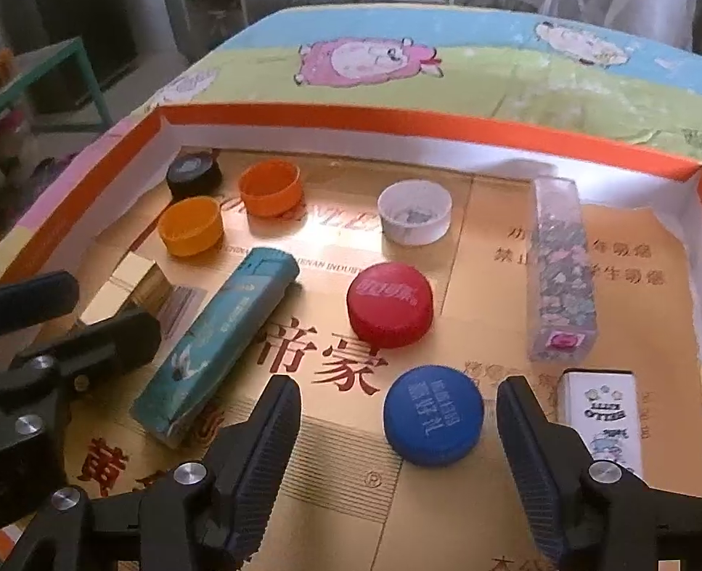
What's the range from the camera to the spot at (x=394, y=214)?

That's 0.183 m.

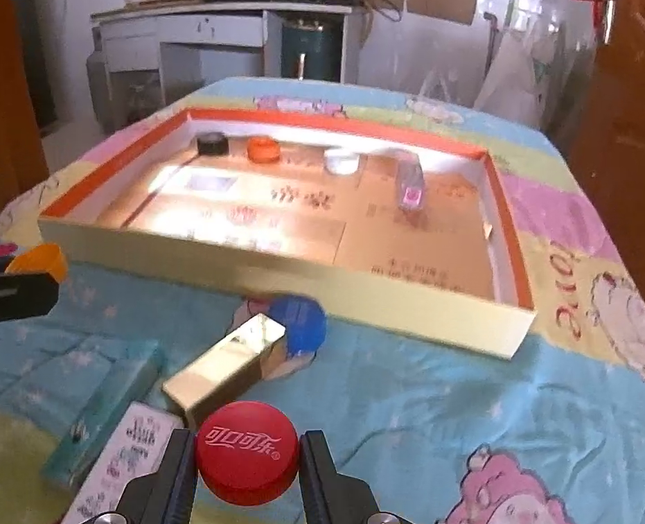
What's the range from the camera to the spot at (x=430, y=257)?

That's 0.275 m.

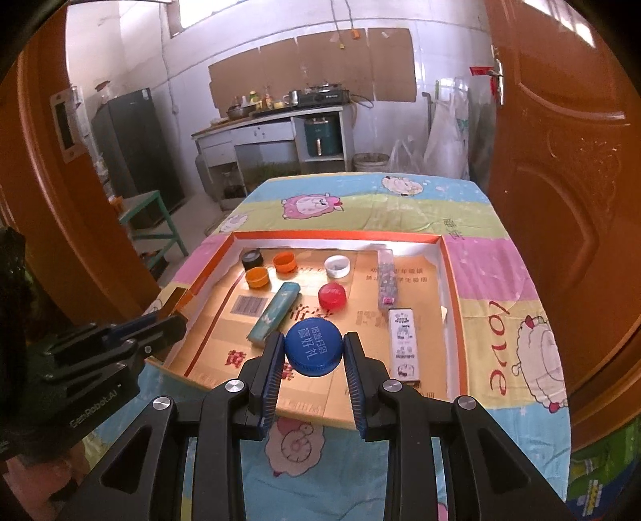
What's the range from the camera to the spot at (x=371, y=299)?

That's 0.262 m.

